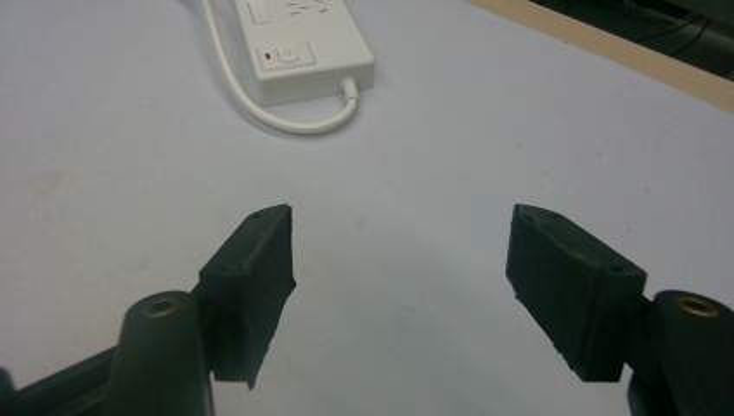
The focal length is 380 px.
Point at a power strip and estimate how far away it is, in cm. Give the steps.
Pixel: (309, 52)
Endpoints: (247, 53), (362, 39)
Span in pixels = √((362 - 247)² + (53 - 39)²) = 116 px
Real span ≈ 8.5 cm
Distance = focal length × real span / span in pixels = 380 × 8.5 / 116 = 27.8 cm
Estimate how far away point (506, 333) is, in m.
0.199
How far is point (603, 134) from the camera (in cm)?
28.8
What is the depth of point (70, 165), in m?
0.231
